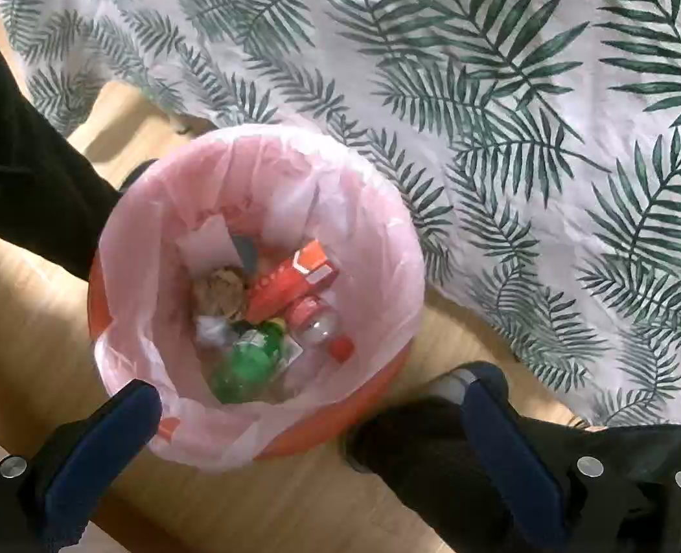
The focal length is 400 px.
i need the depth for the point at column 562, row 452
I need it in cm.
7.4 cm.
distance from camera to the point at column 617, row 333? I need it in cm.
26.2 cm.
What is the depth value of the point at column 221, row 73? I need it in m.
0.342 m.
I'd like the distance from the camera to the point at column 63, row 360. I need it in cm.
52.7 cm.
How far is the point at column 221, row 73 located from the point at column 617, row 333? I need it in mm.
424 mm.
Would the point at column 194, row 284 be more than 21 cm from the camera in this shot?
Yes.
